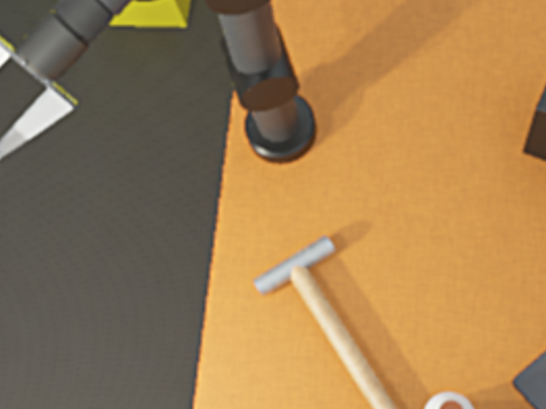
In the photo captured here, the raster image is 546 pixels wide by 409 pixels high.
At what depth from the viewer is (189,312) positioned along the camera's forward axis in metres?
1.92

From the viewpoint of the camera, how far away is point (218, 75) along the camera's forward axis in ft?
6.89

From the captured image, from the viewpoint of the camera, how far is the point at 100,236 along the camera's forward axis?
2.01 meters

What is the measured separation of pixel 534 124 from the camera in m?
1.09

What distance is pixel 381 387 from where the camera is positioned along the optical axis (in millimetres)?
1082

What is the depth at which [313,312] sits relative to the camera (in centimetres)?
113.0

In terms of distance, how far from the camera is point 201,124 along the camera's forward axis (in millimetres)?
2065

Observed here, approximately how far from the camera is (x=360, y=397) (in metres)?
1.10
